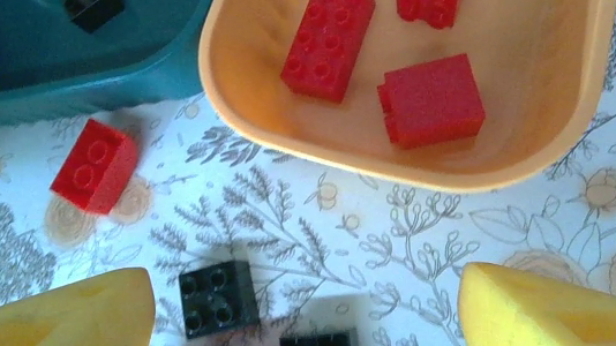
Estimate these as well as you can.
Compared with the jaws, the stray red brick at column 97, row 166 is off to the left.
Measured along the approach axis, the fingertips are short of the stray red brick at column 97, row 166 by 15 cm.
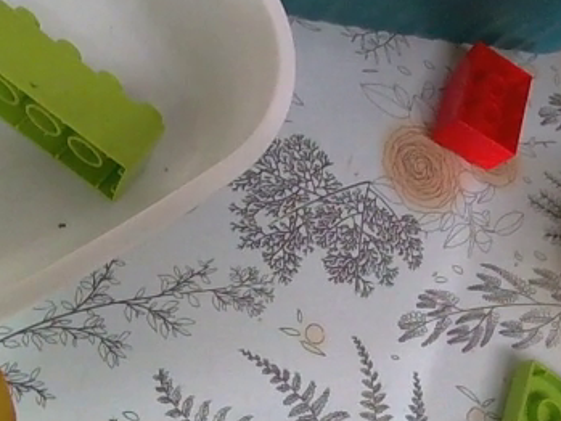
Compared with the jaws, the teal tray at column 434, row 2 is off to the right.
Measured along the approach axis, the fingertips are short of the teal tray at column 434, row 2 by 19 cm.
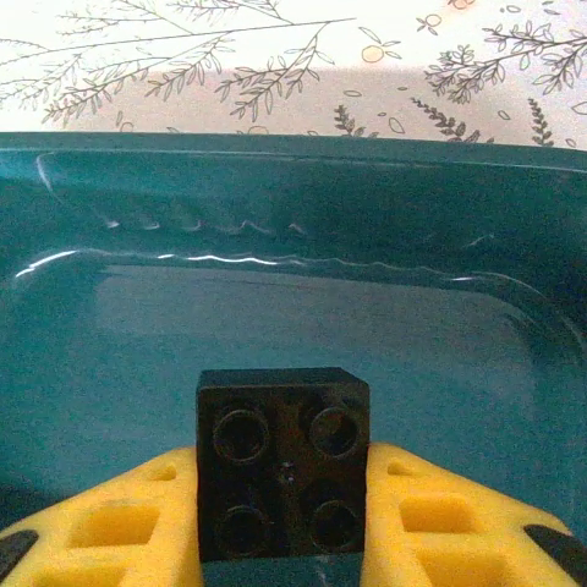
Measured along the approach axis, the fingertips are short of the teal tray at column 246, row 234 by 9 cm.
